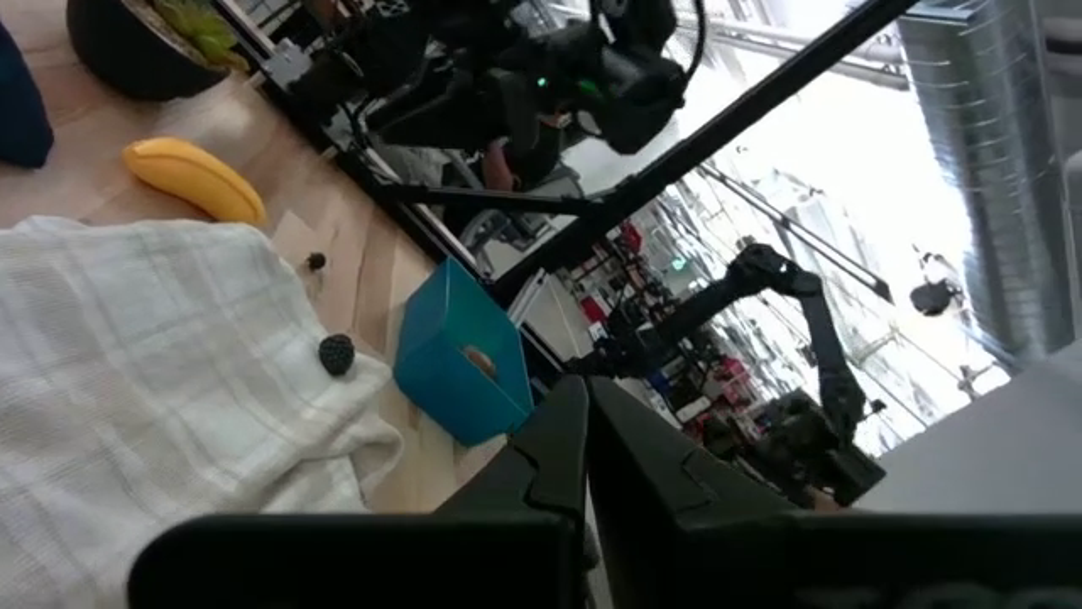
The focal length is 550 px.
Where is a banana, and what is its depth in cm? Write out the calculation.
Position in the image: (166, 161)
Endpoints: (186, 201), (210, 154)
Span in the image = √((210 − 186)² + (201 − 154)²) = 53 px
Actual span ≈ 3.6 cm
Distance from the camera = focal length × actual span / span in the image = 550 × 3.6 / 53 = 37.4 cm
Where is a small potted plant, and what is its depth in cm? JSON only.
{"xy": [153, 44], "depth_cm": 37.9}
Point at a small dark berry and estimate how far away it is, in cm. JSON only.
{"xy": [335, 345], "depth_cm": 36.2}
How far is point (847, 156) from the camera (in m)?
3.601
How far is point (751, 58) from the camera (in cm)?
380.8
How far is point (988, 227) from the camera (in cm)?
267.5
